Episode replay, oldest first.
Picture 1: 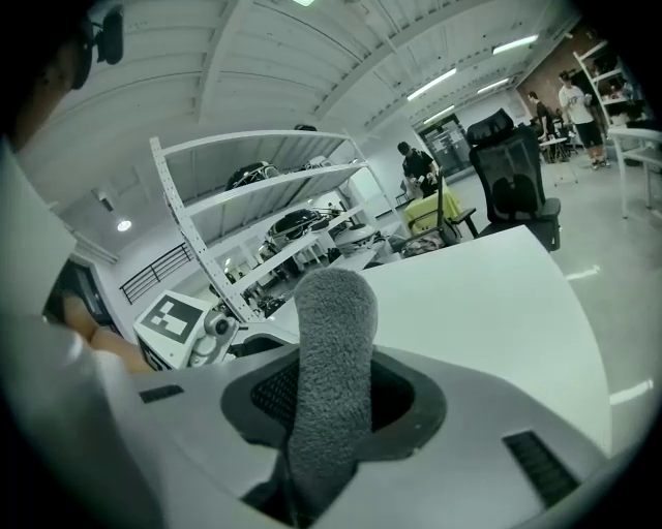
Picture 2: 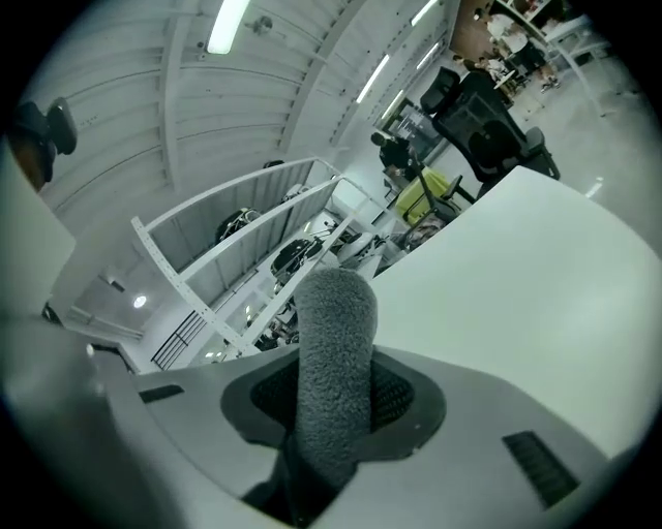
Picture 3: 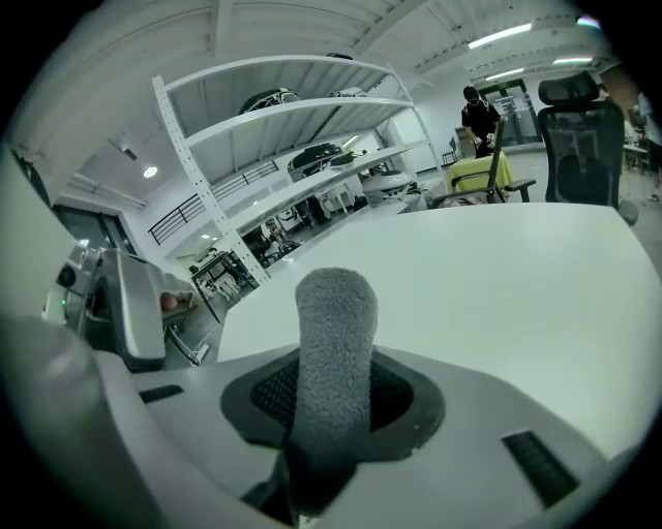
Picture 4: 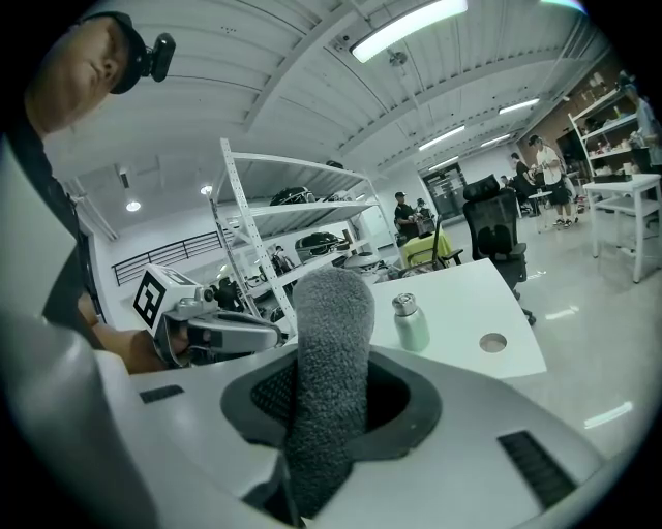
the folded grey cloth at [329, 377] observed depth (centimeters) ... 6
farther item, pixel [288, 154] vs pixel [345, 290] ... pixel [288, 154]
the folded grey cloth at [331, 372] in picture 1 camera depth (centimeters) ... 6
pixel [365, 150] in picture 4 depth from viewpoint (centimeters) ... 320
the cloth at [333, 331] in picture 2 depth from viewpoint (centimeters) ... 7
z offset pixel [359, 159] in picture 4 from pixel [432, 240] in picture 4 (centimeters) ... 143
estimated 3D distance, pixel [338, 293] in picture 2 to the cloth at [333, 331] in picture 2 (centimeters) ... 2
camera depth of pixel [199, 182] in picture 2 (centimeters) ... 155
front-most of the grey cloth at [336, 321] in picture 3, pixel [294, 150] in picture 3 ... grey cloth at [336, 321] in picture 3
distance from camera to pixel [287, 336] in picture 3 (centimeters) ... 23
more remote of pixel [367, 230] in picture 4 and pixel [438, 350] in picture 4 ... pixel [367, 230] in picture 4
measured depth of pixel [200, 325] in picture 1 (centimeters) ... 13
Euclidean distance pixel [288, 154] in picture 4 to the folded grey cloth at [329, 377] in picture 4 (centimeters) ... 314
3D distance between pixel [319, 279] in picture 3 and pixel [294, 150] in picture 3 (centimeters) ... 151
